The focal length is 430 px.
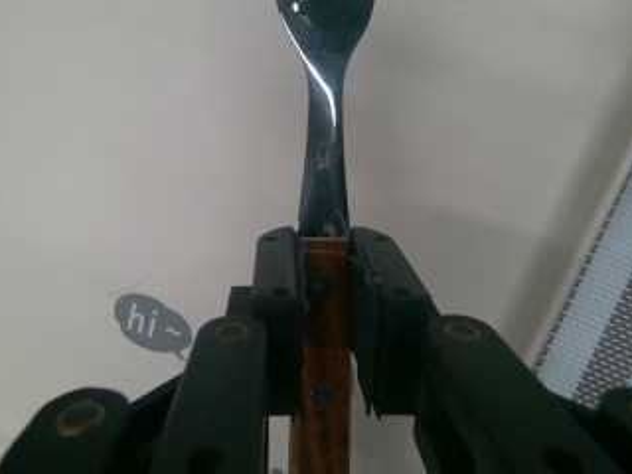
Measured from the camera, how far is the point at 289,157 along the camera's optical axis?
147mm

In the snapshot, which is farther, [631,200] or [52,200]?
[52,200]

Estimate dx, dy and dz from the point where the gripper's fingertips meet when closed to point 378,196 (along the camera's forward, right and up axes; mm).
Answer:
(30, 19, 20)

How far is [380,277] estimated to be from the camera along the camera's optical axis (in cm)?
8.0

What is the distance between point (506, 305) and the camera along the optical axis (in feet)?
0.451

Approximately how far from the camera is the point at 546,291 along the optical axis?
137mm

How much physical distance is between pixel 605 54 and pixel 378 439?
0.448 feet

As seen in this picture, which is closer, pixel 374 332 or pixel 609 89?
pixel 374 332

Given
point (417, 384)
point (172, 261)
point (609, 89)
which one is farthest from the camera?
point (172, 261)

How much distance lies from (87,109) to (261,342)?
0.452 feet

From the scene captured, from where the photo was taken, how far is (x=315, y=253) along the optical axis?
9.1 centimetres

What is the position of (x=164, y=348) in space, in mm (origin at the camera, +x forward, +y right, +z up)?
(155, -56, -41)

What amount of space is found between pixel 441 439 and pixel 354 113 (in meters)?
0.105

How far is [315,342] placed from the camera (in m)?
0.088

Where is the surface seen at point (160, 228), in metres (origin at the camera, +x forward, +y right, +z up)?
(0.154, -0.057, 0.003)

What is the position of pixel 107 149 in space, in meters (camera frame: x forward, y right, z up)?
(0.157, -0.079, 0.033)

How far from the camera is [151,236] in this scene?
0.509 ft

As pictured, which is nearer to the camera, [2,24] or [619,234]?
[619,234]

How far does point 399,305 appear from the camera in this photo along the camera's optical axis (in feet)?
0.241

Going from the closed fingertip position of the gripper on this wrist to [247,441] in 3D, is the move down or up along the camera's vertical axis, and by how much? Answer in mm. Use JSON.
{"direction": "down", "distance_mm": 16}

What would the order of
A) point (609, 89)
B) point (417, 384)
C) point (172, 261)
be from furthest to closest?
1. point (172, 261)
2. point (609, 89)
3. point (417, 384)

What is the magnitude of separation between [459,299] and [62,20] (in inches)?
7.07

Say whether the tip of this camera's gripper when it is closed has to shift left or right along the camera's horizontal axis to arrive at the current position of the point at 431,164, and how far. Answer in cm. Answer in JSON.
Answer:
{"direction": "right", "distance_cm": 3.6}

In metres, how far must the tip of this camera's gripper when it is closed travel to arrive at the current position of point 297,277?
0.033

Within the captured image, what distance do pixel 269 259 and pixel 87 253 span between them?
107 millimetres

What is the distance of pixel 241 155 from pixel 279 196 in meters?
0.020

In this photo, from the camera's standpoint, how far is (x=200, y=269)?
15.2 centimetres
